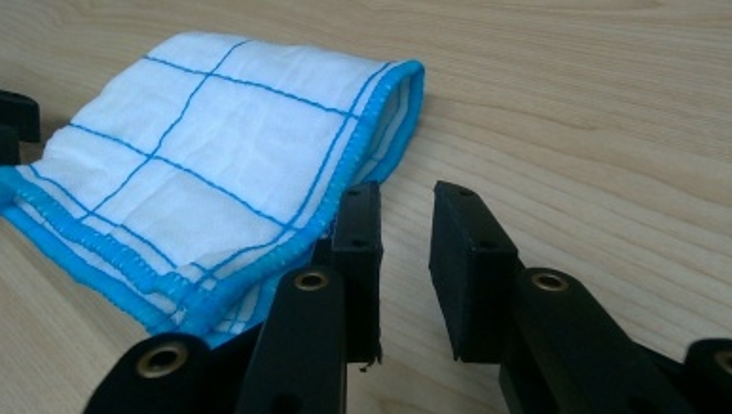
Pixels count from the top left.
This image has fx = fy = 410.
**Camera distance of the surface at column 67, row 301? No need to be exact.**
161 millimeters

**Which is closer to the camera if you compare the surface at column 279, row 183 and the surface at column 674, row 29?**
The surface at column 279, row 183

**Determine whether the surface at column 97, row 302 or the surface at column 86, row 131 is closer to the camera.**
The surface at column 97, row 302

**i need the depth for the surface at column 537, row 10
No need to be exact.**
215 millimeters

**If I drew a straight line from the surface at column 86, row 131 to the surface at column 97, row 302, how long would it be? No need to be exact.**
78 millimeters

